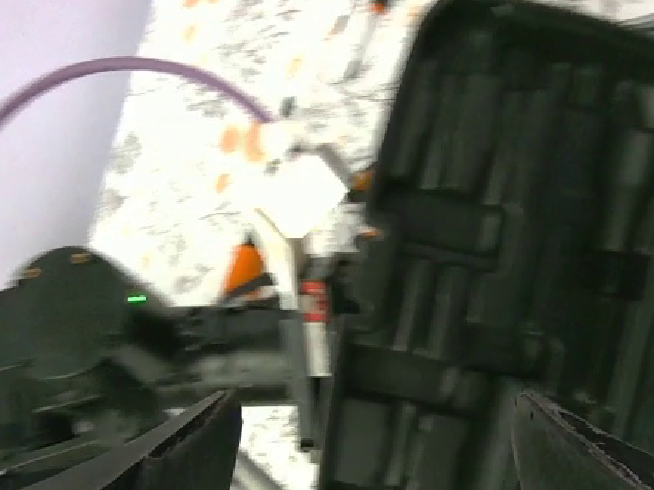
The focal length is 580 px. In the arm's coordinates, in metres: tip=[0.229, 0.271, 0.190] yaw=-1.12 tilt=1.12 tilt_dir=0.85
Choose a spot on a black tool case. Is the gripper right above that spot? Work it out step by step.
Black tool case: pixel (594, 248)
Spot straight below the gripper: (584, 400)
Gap right in the picture ~ 0.009 m
Gap up in the picture ~ 0.071 m
Picture right, in the arm's axes = (cos(yaw), sin(yaw)) = (cos(-1.12), sin(-1.12)) = (0.436, -0.900)
Picture up, in the arm's axes = (-sin(yaw), cos(yaw)) = (0.900, 0.436)
Move = gap right * picture right + gap up * picture up = 0.009 * (0.436, -0.900) + 0.071 * (0.900, 0.436) = (0.068, 0.023) m
Goal = tip + move = (0.229, 0.271) + (0.068, 0.023) = (0.297, 0.294) m
Distance to move = sqrt(0.068**2 + 0.023**2) = 0.072 m
Lined up (within 0.02 m)? 0.072 >= 0.02, so no
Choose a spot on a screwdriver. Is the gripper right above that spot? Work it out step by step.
Screwdriver: pixel (363, 46)
Spot straight below the gripper: (584, 400)
Gap right in the picture ~ -0.156 m
Gap up in the picture ~ 0.251 m
Picture right, in the arm's axes = (cos(yaw), sin(yaw)) = (cos(-1.12), sin(-1.12)) = (0.436, -0.900)
Picture up, in the arm's axes = (-sin(yaw), cos(yaw)) = (0.900, 0.436)
Move = gap right * picture right + gap up * picture up = -0.156 * (0.436, -0.900) + 0.251 * (0.900, 0.436) = (0.158, 0.250) m
Goal = tip + move = (0.229, 0.271) + (0.158, 0.250) = (0.387, 0.521) m
Distance to move = sqrt(0.158**2 + 0.250**2) = 0.296 m
Lined up (within 0.02 m)? 0.296 >= 0.02, so no
